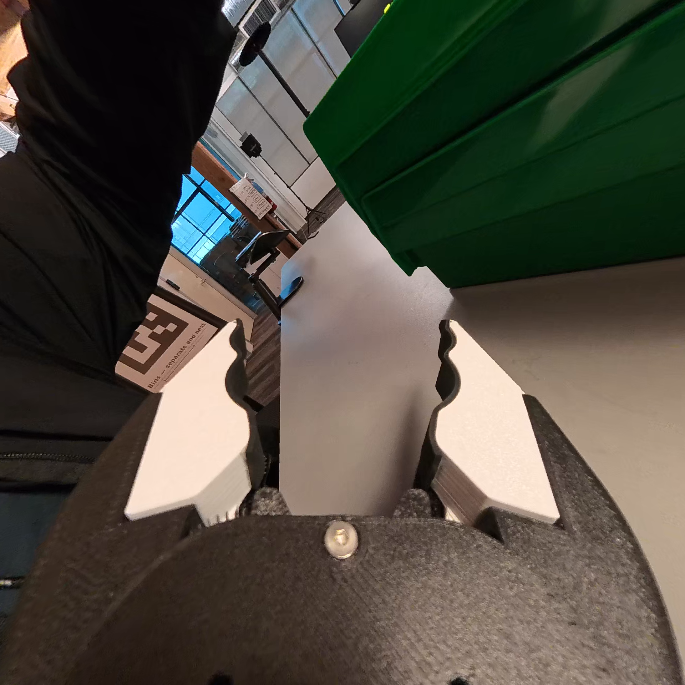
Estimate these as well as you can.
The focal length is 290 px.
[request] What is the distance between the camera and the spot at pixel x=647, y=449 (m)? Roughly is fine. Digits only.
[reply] 0.10
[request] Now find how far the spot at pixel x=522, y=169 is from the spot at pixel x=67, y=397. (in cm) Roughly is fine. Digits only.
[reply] 37
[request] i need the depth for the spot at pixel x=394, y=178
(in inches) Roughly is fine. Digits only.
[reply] 6
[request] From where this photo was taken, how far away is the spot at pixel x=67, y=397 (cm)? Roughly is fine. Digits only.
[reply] 25
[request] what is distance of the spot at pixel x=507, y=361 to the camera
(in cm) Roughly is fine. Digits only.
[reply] 16
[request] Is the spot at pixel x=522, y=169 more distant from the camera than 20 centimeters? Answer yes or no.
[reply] no
